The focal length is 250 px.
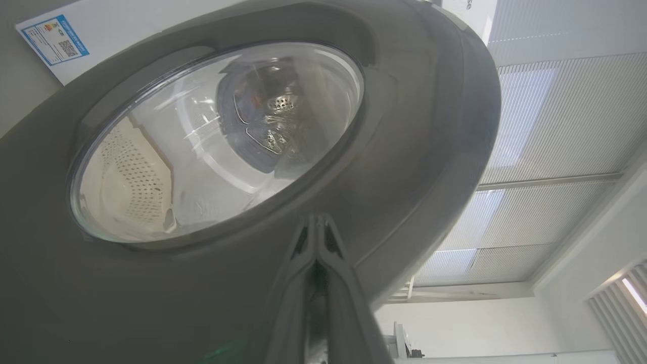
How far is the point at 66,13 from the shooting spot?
0.375 metres

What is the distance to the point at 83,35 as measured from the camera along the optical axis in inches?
15.72
